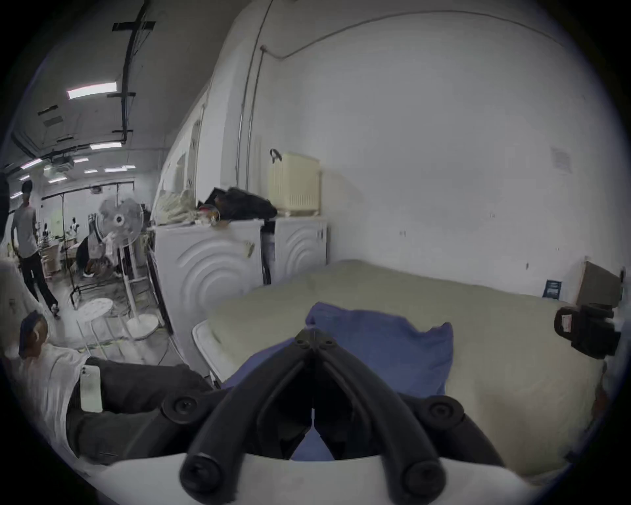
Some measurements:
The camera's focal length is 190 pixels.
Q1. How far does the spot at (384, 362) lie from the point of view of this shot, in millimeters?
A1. Approx. 430 millimeters

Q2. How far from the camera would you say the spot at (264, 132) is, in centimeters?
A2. Approx. 180.4 centimeters

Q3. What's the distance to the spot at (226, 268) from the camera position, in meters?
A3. Approx. 0.849 meters

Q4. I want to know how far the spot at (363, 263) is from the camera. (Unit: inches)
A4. Approx. 53.6 inches

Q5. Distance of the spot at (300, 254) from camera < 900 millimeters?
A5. No

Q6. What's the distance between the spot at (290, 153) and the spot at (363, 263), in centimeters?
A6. Approx. 99.6 centimeters

